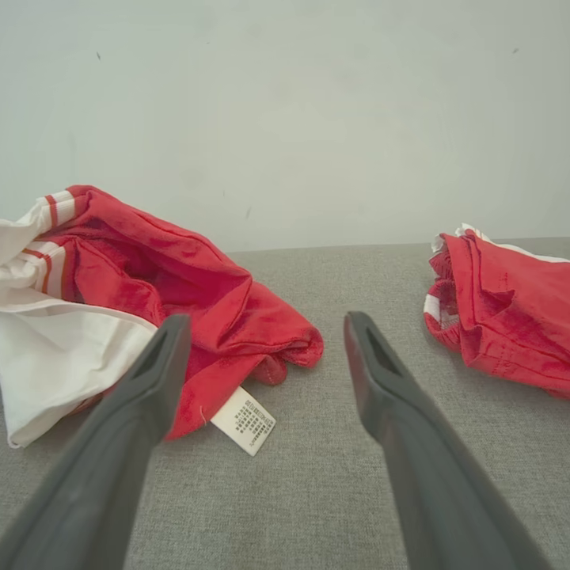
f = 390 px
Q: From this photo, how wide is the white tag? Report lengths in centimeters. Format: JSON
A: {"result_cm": 3.1}
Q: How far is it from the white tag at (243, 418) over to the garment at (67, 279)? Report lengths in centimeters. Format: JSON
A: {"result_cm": 14.2}
